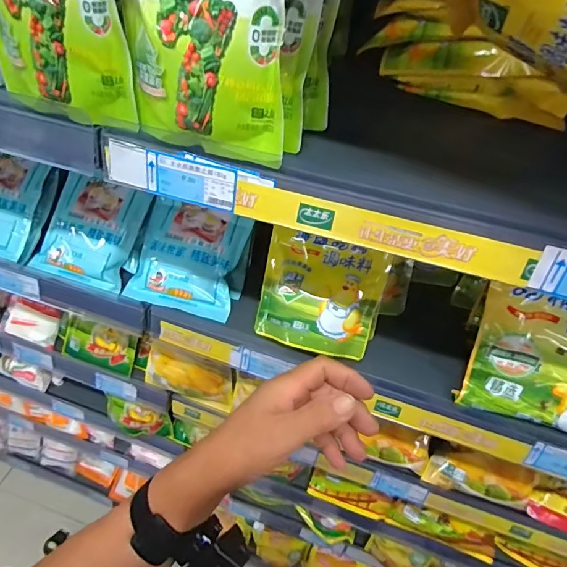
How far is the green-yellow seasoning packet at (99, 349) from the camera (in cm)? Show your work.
Endpoints: (63, 332), (135, 356)
True size: about 13.3 cm
Apparent size = sqrt((135 - 63)^2 + (356 - 332)^2) = 76 px
Focal length: about 420 px
Distance from the camera = focal length * true size / apparent size = 420 * 13.3 / 76 = 73.5 cm
